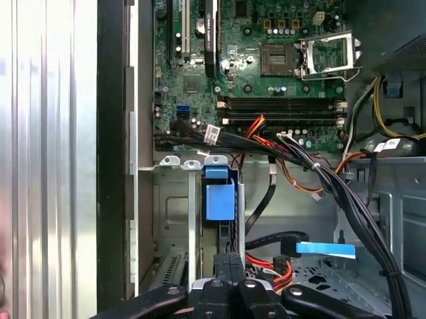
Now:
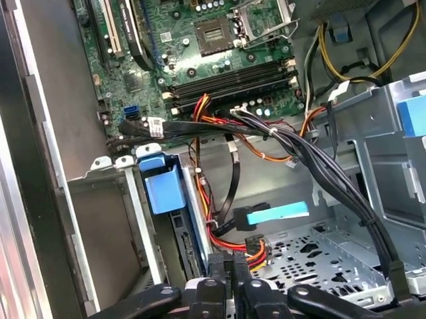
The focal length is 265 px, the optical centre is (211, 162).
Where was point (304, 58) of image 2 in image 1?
[354, 103]
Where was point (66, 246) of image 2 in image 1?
[124, 230]
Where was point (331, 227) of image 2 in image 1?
[338, 265]
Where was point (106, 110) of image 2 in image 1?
[160, 103]
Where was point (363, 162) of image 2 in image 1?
[393, 216]
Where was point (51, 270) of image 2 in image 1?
[106, 248]
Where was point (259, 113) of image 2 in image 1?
[301, 143]
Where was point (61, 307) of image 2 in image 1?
[107, 283]
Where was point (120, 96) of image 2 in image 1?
[176, 92]
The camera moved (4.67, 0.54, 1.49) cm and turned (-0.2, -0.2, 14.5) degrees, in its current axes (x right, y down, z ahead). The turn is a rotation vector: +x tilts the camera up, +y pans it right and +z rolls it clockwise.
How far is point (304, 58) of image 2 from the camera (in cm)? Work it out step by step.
In image 1: (354, 103)
Lens distortion: small
Without the rotation = (354, 103) rotated by (0.2, 0.2, -14.5) degrees = (336, 68)
Shift in x = 336 - 304 = 32 px
Pixels from centre = 336 - 211 = 125 px
Depth = (focal length * move right - pixels from centre * move ahead) / shift = (265 * 4.67 - 125 * 1.49) / 32 = (1237.55 - 186.25) / 32 = 1051.3 / 32 = 32.9 cm
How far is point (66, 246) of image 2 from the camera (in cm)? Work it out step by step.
In image 1: (124, 230)
Lens distortion: small
Without the rotation = (124, 230) rotated by (0.2, 0.2, -14.5) degrees = (145, 248)
Shift in x = 145 - 66 = 79 px
Pixels from centre = 145 - 211 = -66 px
Depth = (focal length * move right - pixels from centre * move ahead) / shift = (265 * 4.67 - (-66) * 1.49) / 79 = (1237.55 - (-98.34)) / 79 = 1335.89 / 79 = 16.9 cm
